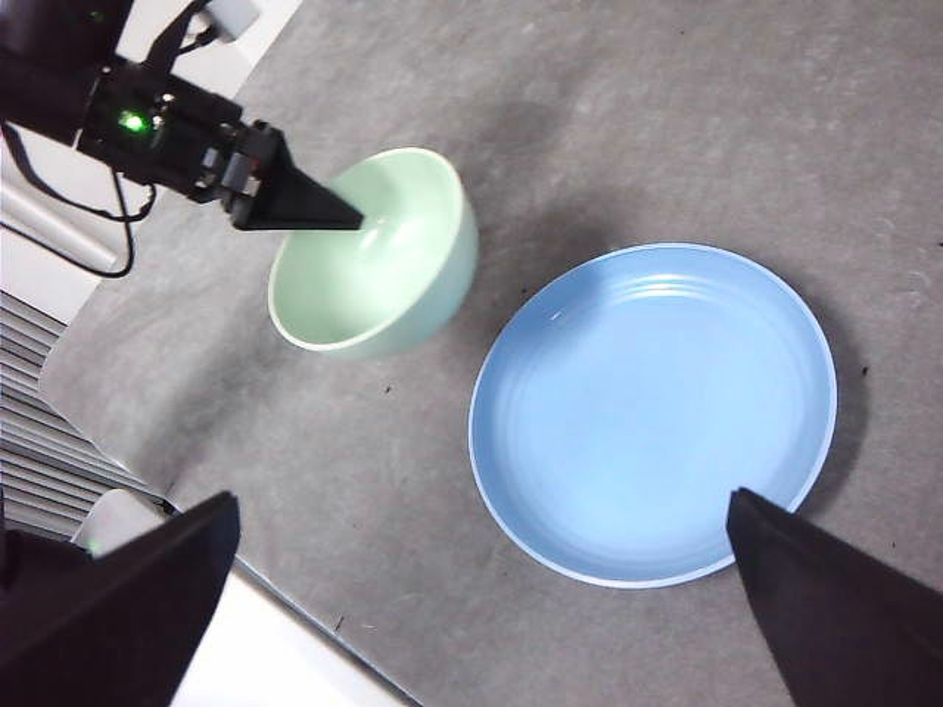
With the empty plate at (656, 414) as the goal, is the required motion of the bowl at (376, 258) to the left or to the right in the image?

right

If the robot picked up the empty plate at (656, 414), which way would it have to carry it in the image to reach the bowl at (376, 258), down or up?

up

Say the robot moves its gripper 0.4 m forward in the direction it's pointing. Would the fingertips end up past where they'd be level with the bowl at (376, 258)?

yes

